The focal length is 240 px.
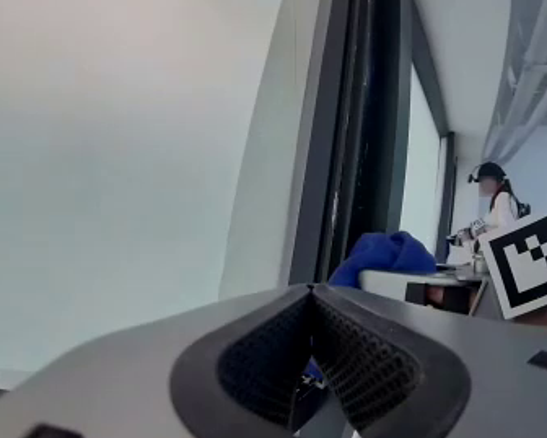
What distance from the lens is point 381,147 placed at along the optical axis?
26.8 cm

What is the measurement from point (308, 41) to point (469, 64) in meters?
0.953

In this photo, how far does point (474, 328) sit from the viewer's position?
63 mm

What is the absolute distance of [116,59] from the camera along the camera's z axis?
5.60 inches

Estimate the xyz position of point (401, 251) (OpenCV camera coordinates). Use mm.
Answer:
(122, 36, 222)

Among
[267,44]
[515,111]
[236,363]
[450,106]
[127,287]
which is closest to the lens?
[236,363]

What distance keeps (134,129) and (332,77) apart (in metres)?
0.238

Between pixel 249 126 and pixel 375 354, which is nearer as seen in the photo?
pixel 375 354

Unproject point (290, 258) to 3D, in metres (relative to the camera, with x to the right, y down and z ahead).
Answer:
(0.021, 0.050, 0.314)

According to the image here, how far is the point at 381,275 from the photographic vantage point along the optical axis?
0.220 metres

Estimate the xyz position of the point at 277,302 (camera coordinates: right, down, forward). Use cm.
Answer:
(0.1, 3.3, 9.9)

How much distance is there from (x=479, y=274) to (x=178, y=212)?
247mm

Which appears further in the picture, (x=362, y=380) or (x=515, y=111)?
(x=515, y=111)

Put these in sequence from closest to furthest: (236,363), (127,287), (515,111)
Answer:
(236,363), (127,287), (515,111)

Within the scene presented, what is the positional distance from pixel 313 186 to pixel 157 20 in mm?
234

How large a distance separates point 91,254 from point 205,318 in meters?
0.134

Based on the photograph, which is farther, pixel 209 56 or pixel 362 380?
pixel 209 56

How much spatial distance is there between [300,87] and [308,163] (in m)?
0.105

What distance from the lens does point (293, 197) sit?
312mm

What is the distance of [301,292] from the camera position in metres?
0.106

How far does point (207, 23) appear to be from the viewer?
181 millimetres

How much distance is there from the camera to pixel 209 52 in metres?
0.192

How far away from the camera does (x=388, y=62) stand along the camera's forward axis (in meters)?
0.256
